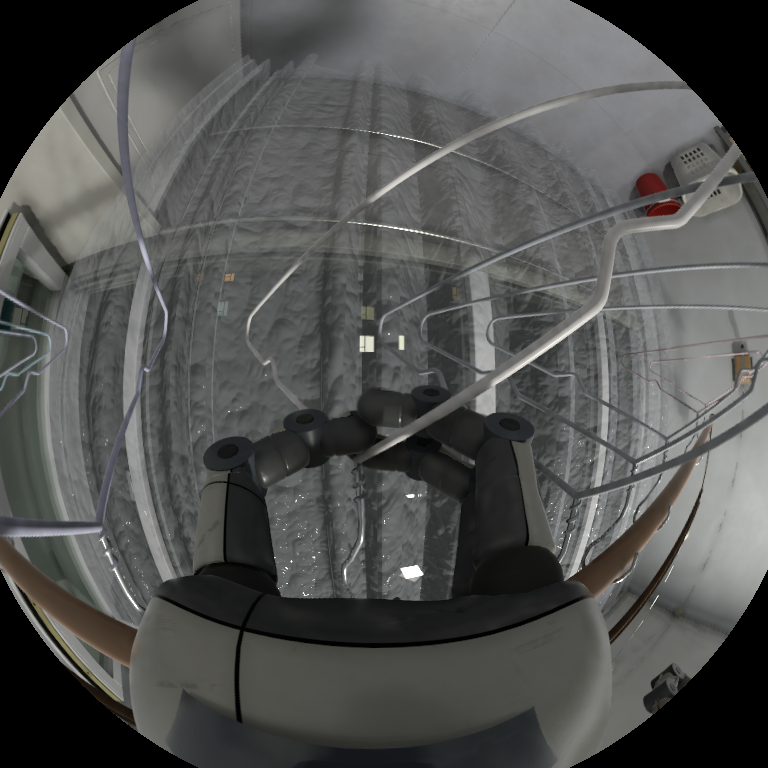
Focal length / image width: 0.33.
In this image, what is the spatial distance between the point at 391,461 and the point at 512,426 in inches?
2.07

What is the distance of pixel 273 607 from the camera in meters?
0.026

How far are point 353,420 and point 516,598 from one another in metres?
0.085

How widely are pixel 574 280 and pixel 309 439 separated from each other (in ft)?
0.633

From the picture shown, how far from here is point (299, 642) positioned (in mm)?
18

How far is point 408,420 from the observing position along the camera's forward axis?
97mm

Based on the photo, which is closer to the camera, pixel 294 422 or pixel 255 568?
pixel 255 568

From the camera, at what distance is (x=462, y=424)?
8.2 centimetres

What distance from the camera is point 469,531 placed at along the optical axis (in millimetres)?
66

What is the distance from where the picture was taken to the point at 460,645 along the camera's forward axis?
18 mm

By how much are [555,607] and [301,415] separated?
0.101 metres

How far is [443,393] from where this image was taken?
99mm

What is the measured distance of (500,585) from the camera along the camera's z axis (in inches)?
1.21

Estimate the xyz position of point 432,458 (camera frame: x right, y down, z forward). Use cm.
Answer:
(1.9, 3.0, 9.9)

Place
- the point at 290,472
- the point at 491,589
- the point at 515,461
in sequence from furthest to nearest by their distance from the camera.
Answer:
the point at 290,472, the point at 515,461, the point at 491,589

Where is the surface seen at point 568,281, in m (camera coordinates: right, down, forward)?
(0.132, -0.073, 0.140)

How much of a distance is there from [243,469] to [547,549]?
0.084 m

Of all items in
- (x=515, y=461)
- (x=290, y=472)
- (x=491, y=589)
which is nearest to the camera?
(x=491, y=589)

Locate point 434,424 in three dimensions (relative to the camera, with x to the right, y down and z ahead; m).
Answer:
(0.018, 0.014, 0.090)

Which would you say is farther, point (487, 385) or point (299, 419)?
point (299, 419)

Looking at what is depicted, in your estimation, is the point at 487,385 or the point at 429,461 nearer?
the point at 487,385

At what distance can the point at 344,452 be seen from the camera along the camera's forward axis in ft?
0.331
